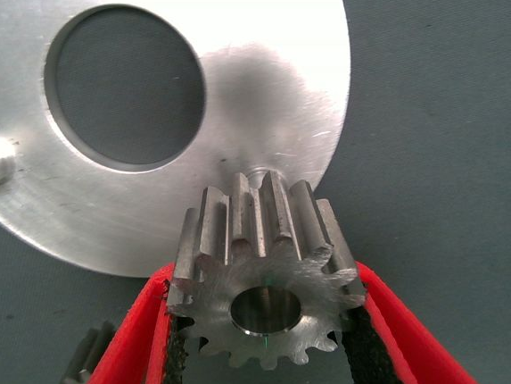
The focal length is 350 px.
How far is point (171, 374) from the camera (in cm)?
6.8
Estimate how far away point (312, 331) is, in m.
0.08
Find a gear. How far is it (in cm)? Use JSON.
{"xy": [266, 282], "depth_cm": 7.2}
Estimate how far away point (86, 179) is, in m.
0.11
